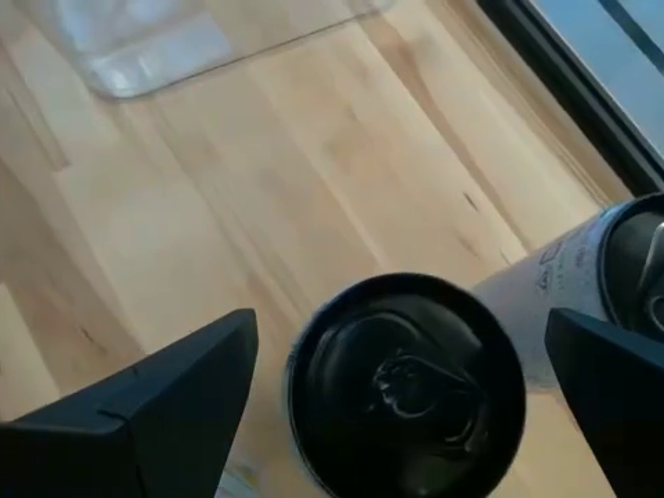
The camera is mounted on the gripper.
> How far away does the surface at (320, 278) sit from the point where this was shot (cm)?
Approx. 26.6cm.
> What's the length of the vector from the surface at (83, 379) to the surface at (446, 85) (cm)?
Approx. 28.9cm.
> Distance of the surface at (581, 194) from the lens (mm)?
Approx. 298mm.
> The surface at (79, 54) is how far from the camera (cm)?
Approx. 29.6cm.
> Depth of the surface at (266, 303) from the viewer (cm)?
Approx. 25.9cm.
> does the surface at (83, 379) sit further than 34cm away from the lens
No.
